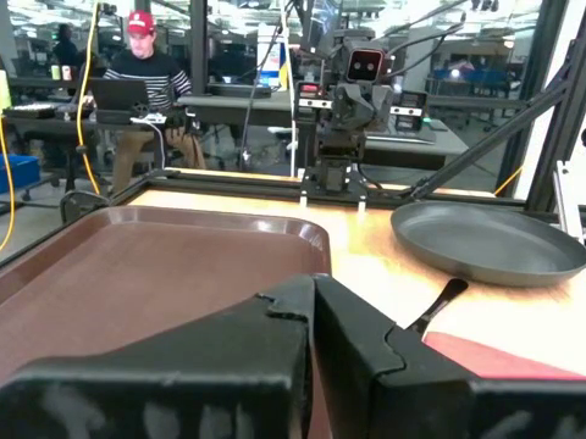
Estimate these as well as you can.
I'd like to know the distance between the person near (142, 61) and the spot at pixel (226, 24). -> Around 1.29 m.
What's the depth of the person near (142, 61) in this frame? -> Looks like 2.27 m.
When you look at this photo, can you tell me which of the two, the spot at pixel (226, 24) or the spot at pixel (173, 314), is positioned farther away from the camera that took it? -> The spot at pixel (226, 24) is the farther one.
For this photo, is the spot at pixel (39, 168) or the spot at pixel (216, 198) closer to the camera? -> That's the spot at pixel (216, 198).
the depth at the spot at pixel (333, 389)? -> The spot at pixel (333, 389) sits about 0.08 m away.
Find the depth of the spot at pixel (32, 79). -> Somewhere near 3.31 m.
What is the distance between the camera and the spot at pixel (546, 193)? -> The depth is 0.71 m.
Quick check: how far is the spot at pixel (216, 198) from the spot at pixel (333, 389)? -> Straight line: 0.69 m.
